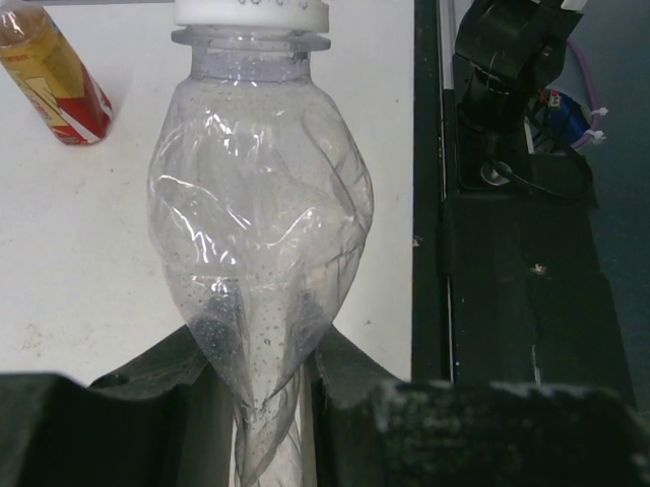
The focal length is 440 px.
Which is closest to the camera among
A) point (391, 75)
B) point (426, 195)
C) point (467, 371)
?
point (467, 371)

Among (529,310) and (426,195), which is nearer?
(529,310)

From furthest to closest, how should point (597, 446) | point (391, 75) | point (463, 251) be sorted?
point (391, 75)
point (463, 251)
point (597, 446)

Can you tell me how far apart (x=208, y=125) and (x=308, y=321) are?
1.66 inches

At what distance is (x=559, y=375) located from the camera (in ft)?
1.20

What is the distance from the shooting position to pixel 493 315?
1.292 feet

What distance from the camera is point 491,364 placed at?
0.37 m

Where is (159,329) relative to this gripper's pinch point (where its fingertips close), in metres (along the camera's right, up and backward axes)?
(-0.135, -0.061, -0.247)

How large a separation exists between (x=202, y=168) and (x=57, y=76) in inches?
17.82

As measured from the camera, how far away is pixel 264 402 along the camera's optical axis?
8.4 centimetres

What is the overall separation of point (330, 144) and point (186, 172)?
1.16 inches

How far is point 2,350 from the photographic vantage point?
0.39 metres

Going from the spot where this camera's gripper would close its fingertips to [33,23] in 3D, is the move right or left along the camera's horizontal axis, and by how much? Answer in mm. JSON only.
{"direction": "left", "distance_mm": 257}

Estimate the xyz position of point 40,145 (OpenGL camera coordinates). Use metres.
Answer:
(-0.350, 0.121, -0.508)

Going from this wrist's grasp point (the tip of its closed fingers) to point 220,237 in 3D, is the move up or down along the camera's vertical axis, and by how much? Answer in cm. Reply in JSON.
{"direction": "up", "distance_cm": 2.0}

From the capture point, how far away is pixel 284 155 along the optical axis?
0.08 metres

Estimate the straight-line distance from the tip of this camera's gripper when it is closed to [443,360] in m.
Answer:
0.27

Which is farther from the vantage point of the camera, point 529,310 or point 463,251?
point 463,251

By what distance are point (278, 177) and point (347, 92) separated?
478 mm

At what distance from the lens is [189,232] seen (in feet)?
0.27

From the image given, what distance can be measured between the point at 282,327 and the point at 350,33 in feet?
1.90

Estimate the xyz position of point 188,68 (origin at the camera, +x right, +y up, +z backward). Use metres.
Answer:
(-0.180, 0.230, -0.564)

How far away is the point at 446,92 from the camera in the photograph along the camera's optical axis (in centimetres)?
52.0

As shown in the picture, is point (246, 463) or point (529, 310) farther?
point (529, 310)

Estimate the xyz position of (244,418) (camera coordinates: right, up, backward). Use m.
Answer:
(-0.016, -0.035, -0.086)

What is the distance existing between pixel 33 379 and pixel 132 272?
42.6cm

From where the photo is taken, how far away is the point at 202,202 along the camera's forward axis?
0.08 m
